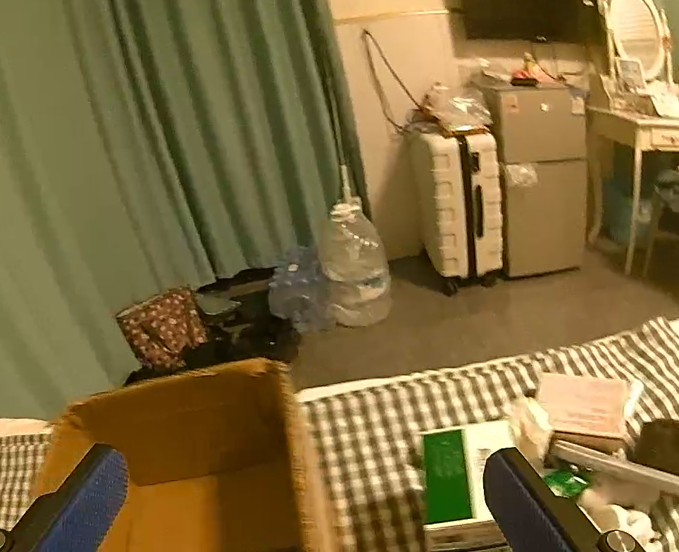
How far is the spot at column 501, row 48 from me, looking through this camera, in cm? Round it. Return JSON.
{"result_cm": 163}

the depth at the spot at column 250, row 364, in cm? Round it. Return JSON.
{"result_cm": 36}

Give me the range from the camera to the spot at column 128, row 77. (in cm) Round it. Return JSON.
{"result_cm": 164}

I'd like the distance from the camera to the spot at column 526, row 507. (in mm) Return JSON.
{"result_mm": 81}

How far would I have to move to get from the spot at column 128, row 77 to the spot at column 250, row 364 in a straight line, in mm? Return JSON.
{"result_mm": 1828}

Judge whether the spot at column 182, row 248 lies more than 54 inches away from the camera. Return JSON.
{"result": true}

